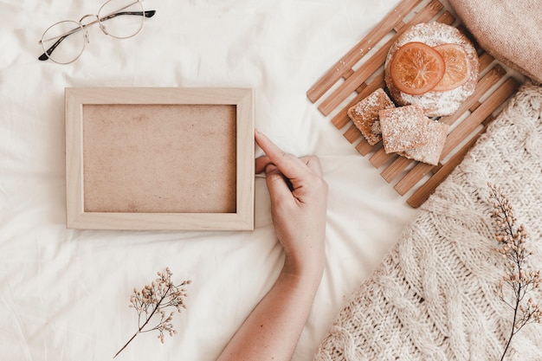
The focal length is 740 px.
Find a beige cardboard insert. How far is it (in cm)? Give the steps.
Position in the image: (158, 157)
Opposite edges: (84, 157), (235, 159)
Apparent size = √((235 − 84)² + (159 − 157)²) = 151 px
True size ≈ 17.1 cm
Distance from the camera = focal length × true size / apparent size = 740 × 17.1 / 151 = 83.8 cm
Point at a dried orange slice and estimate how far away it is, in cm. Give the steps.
Position in the image: (416, 68)
Opposite edges: (391, 77), (443, 59)
Apparent size = √((443 − 391)² + (77 − 59)²) = 55 px
True size ≈ 6.2 cm
Distance from the camera = focal length × true size / apparent size = 740 × 6.2 / 55 = 83.4 cm
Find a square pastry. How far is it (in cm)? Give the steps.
Position in the image: (371, 114)
Opposite edges: (367, 142), (378, 88)
Apparent size = √((378 − 367)² + (142 − 88)²) = 55 px
True size ≈ 6.3 cm
Distance from the camera = focal length × true size / apparent size = 740 × 6.3 / 55 = 84.8 cm
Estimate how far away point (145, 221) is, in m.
0.835
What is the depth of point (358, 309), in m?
0.835
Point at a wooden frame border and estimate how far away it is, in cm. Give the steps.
Position in the image: (158, 98)
Opposite edges: (67, 155), (252, 160)
Apparent size = √((252 − 67)² + (160 − 155)²) = 185 px
True size ≈ 20.9 cm
Distance from the camera = focal length × true size / apparent size = 740 × 20.9 / 185 = 83.6 cm
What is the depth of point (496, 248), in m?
0.802
